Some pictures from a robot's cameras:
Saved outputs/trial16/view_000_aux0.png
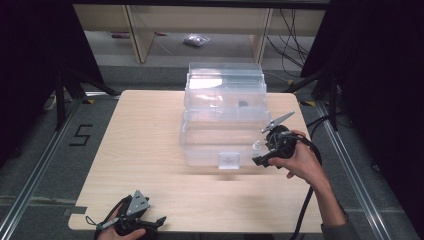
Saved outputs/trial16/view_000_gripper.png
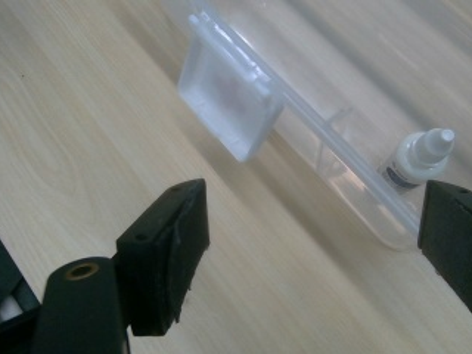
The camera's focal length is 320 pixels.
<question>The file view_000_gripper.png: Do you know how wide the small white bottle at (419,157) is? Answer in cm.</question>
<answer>2.7 cm</answer>
